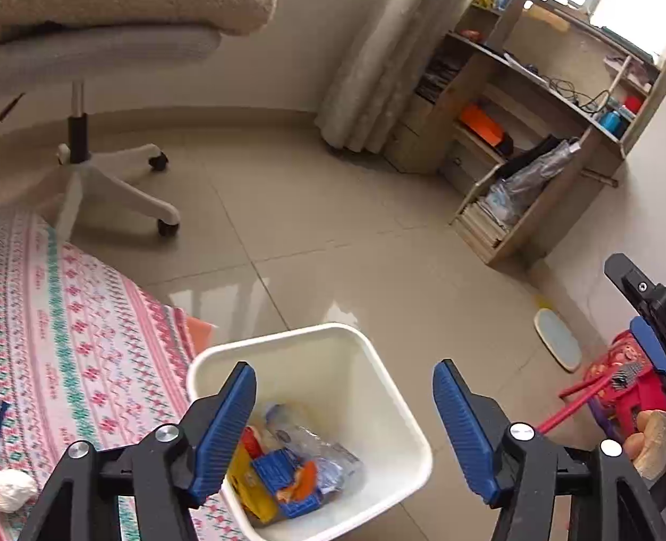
Is the surface at <487, 329> or is the white bin at <394, 397> the farther one from the camera?
surface at <487, 329>
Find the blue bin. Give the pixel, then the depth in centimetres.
not found
How much distance lies between the surface at <182, 173> and the surface at <399, 116>, point to point in centimetres? A rough figure will do. Just the number.
96
What is the distance between the camera and the surface at <547, 377> in centimetres? A rough figure will do. Just the number.
90
